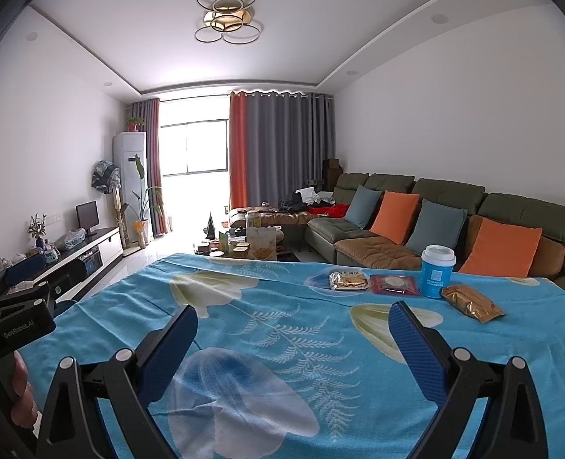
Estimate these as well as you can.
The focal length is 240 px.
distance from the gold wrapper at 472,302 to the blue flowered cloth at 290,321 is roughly 25.4 cm
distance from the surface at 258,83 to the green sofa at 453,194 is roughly 293.0 cm
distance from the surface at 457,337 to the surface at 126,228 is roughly 337.3 cm
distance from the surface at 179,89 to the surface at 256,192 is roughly 200.5 cm
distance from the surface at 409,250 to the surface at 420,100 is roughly 143.4 cm
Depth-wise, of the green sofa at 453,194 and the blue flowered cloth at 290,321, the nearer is the blue flowered cloth.
